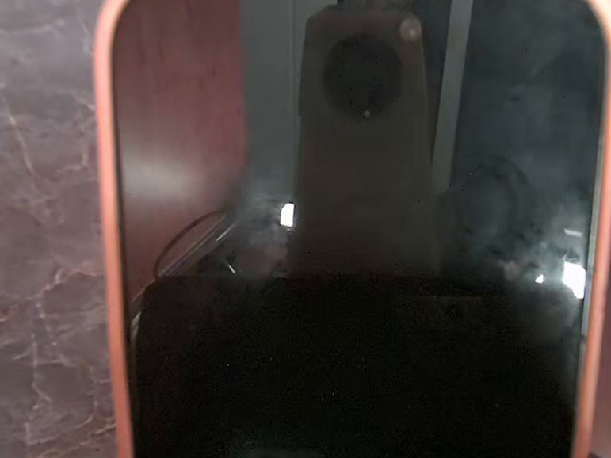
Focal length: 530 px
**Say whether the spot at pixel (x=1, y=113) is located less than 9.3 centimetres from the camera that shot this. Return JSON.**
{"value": false}

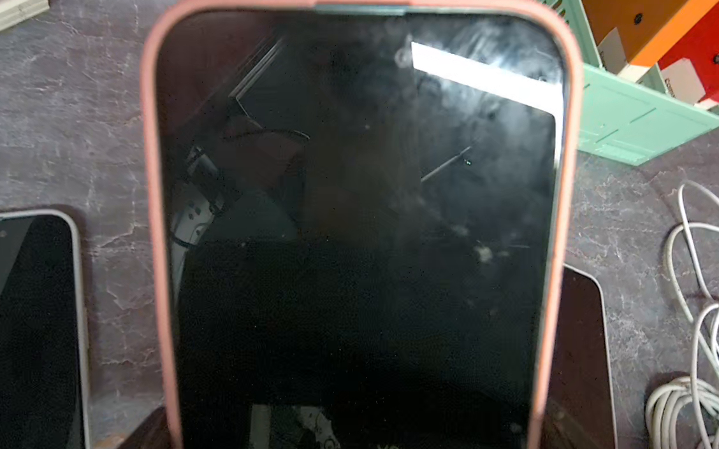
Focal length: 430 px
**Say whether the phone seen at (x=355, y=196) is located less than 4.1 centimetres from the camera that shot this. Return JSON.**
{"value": false}

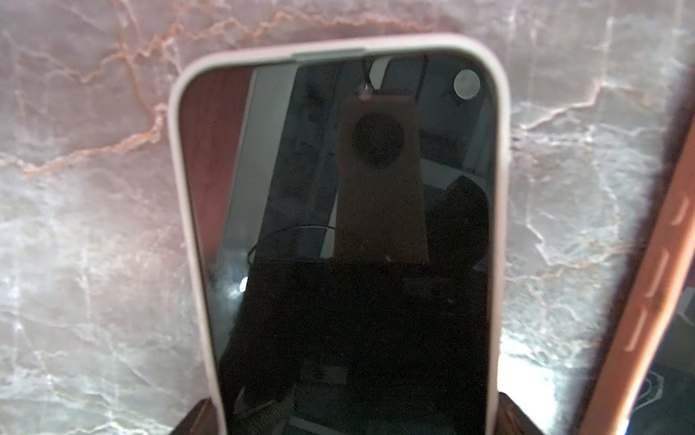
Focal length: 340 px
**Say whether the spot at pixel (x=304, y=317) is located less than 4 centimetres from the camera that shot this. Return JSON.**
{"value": false}

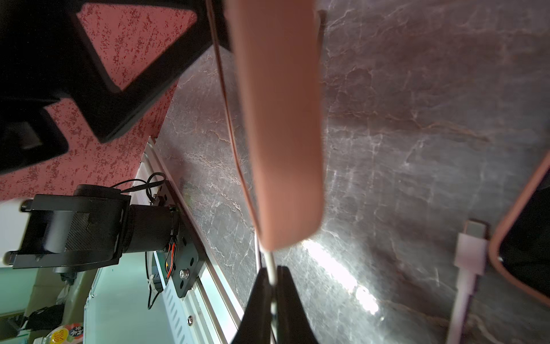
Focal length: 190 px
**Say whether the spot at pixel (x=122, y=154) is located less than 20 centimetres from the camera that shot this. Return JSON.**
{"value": false}

